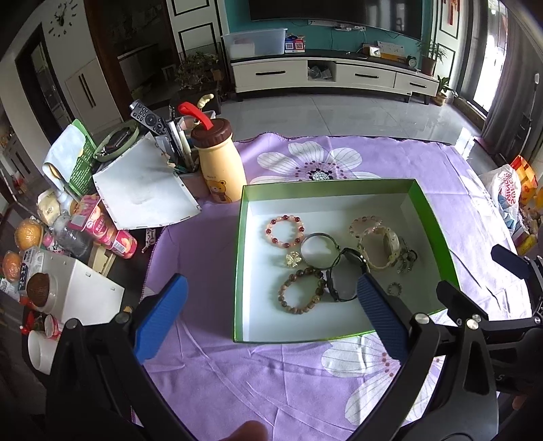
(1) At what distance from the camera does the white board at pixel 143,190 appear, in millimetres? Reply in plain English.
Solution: Maybe 312 millimeters.
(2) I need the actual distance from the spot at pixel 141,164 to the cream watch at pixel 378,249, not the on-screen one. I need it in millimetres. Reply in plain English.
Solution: Around 437 millimeters.
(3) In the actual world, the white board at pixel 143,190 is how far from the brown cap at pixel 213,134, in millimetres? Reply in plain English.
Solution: Straight line: 165 millimeters.
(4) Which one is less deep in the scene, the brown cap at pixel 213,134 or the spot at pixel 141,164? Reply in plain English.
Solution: It looks like the brown cap at pixel 213,134 is nearer.
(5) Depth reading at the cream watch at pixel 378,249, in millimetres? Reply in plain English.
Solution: About 290 millimeters from the camera.
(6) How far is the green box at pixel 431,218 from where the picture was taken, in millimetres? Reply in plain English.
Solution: Roughly 239 millimeters from the viewpoint.
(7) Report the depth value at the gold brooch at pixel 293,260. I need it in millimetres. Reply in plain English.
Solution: Close to 285 millimeters.
